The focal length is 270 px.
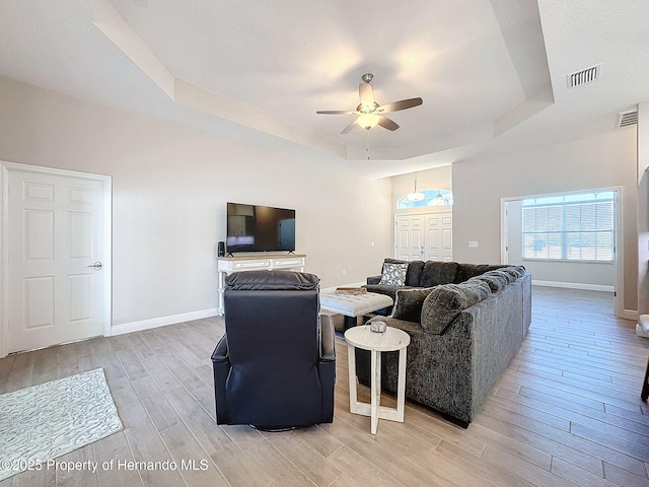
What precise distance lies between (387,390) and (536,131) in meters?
4.68

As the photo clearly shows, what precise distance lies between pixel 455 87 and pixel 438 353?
3396 millimetres

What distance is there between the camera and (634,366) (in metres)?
2.69

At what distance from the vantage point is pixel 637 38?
93.8 inches

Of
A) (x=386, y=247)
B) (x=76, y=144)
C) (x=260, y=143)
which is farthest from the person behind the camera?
(x=386, y=247)

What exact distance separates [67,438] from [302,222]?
473 centimetres

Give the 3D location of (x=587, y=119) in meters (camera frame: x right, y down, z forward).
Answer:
(3.86, -1.82, 3.98)

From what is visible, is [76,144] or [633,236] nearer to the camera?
[76,144]

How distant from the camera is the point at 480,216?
582cm

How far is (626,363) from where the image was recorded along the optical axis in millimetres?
2766

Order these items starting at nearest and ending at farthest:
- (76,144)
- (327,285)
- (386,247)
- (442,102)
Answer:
(76,144) < (442,102) < (327,285) < (386,247)

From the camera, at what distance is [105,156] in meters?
3.57

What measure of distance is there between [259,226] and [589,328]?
533cm

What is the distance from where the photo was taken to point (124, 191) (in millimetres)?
3713

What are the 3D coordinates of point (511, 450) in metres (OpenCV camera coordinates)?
(1.11, 1.24, 1.62)

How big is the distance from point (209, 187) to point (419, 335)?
4.00 meters

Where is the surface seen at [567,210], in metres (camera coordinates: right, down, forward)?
(6.63, -0.90, 7.42)

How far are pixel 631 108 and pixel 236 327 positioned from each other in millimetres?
5611

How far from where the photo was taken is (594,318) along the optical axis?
438cm

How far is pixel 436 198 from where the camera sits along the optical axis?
7730mm

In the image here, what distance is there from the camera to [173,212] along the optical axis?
4.18 meters

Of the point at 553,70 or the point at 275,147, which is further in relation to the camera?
the point at 275,147

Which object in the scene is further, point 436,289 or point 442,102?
point 442,102
